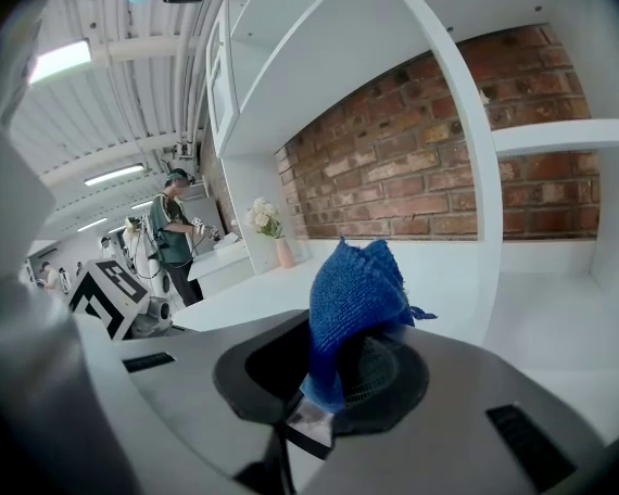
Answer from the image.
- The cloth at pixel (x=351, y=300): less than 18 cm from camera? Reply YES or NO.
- YES
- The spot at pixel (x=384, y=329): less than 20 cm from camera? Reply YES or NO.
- YES
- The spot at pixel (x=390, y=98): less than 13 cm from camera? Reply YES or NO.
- NO
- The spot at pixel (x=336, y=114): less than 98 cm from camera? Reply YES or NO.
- YES
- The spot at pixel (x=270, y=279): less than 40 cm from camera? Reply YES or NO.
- NO
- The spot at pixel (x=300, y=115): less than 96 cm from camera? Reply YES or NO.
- YES
